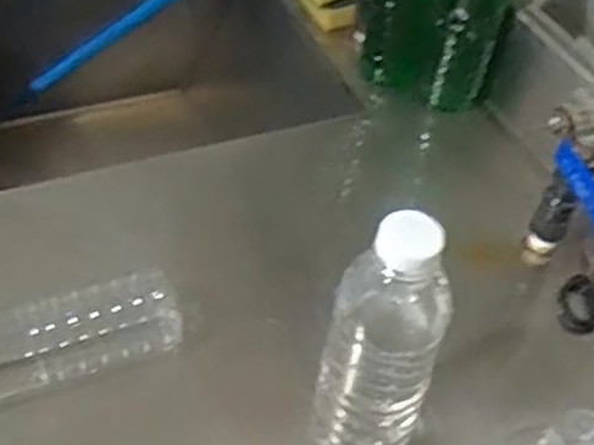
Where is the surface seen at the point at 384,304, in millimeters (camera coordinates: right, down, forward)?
(45, 42, 435)

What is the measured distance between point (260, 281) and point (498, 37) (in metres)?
0.346

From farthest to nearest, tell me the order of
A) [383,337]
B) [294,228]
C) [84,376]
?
[294,228] → [84,376] → [383,337]

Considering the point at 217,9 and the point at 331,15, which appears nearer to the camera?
the point at 331,15

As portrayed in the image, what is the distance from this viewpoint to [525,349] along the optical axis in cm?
66.2

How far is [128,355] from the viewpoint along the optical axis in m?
0.578

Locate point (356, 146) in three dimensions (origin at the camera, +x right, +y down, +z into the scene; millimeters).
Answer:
(61, -77, 870)

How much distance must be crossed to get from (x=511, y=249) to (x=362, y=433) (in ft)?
0.958

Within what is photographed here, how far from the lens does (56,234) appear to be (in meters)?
0.766

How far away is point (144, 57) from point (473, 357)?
799 millimetres

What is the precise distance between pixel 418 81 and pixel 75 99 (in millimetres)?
673

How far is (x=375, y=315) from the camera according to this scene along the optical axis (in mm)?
442

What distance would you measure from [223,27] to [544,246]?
2.389 ft

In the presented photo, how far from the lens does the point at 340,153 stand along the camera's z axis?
34.13 inches

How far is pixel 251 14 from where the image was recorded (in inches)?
49.98

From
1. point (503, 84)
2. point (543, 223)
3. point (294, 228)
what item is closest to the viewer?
point (543, 223)

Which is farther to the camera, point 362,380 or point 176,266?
point 176,266

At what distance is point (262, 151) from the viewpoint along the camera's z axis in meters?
0.812

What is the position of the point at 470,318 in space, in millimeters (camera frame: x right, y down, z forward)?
(150, 84, 744)

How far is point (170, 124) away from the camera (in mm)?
1363

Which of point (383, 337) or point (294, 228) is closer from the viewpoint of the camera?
point (383, 337)

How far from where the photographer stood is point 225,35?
4.258ft

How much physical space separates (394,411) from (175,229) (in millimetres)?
401
